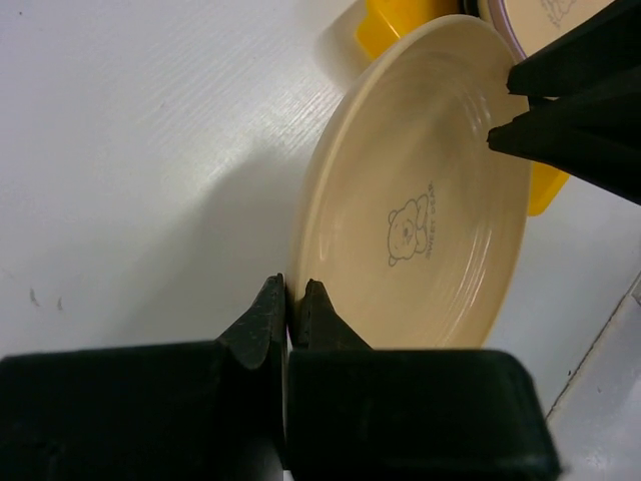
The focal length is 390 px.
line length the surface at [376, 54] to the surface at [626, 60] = 21.3 cm
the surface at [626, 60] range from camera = 17.4 cm
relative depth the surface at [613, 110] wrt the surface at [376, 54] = -20.0 cm
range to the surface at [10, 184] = 26.7 cm
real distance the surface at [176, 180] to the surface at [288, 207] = 9.2 cm
